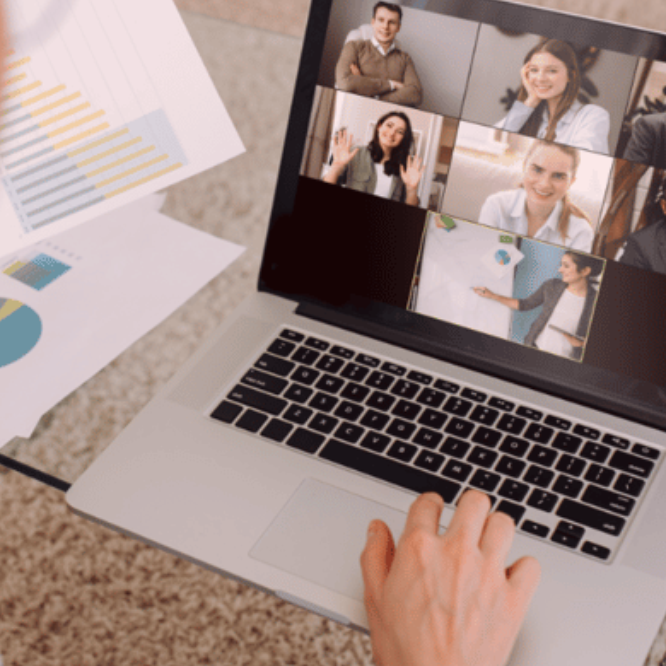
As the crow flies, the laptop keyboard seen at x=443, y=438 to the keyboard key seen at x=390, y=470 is 4.3 cm.
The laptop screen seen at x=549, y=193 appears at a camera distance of 86.4 cm.
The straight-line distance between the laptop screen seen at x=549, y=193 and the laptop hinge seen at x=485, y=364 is 12.1 cm.
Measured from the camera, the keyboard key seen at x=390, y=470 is 83.9 cm away.
